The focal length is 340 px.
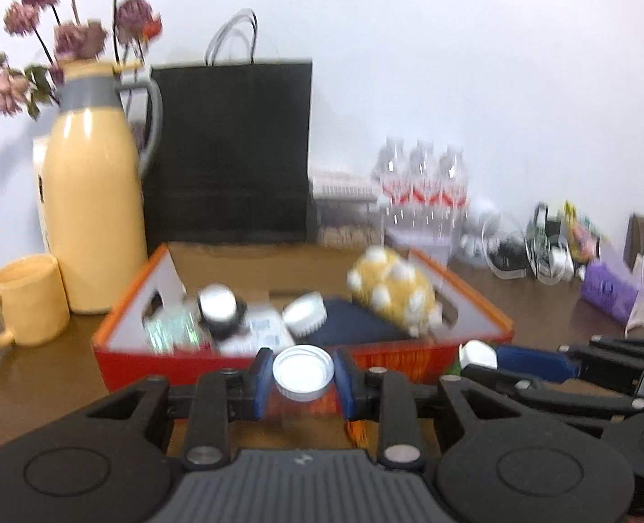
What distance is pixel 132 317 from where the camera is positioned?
25.3 cm

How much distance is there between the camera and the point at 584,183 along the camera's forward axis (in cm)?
69.9

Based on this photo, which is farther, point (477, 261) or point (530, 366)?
point (477, 261)

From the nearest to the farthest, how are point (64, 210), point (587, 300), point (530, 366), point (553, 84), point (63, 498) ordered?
point (63, 498) → point (530, 366) → point (64, 210) → point (587, 300) → point (553, 84)

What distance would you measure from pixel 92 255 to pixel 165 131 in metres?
0.222

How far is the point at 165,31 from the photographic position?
18.34 inches

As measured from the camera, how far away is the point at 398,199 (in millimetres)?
588

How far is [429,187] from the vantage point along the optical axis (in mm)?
592

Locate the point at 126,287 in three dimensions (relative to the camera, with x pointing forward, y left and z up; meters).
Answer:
(0.374, 0.246, -0.031)

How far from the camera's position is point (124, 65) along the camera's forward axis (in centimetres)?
31.1

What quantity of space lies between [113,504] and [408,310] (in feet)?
0.866

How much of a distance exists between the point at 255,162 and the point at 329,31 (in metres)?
0.302

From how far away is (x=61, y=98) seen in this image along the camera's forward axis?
0.946 ft

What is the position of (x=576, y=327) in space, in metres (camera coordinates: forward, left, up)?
(0.404, -0.392, -0.095)

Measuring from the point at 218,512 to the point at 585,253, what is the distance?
888mm

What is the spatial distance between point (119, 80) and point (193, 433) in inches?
17.44

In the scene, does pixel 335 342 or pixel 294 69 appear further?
pixel 294 69

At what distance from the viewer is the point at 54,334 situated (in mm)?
291

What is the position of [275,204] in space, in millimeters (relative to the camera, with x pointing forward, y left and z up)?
(496, 69, 85)

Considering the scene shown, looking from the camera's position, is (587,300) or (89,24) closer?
(89,24)

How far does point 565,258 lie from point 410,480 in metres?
0.772

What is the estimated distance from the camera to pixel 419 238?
548 mm

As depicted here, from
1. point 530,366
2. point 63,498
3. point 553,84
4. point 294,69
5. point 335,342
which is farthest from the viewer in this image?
point 553,84
